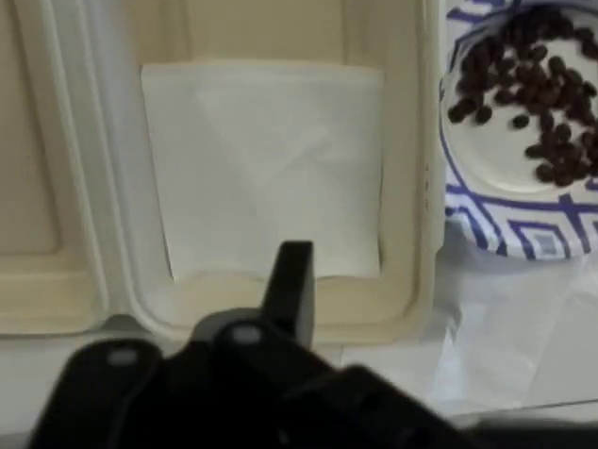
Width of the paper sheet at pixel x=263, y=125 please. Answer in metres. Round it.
0.12

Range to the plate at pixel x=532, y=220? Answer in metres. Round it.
0.37

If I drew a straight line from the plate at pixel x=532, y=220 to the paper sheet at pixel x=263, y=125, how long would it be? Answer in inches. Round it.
6

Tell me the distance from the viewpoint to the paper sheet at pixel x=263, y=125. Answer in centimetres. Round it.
35

